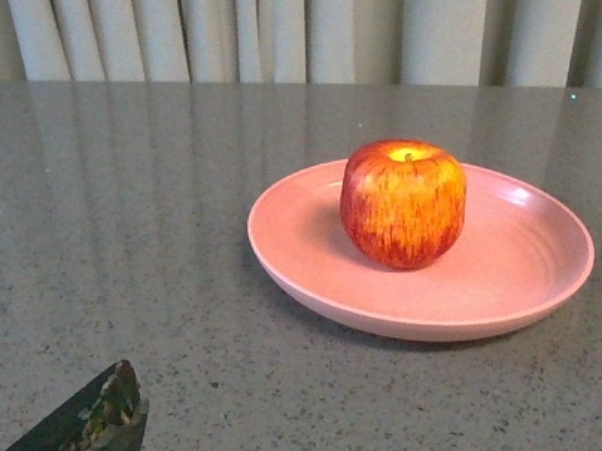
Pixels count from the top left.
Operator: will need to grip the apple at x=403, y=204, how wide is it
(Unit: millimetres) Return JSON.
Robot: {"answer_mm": 67}
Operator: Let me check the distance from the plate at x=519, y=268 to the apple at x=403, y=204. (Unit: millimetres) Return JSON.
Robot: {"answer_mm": 86}
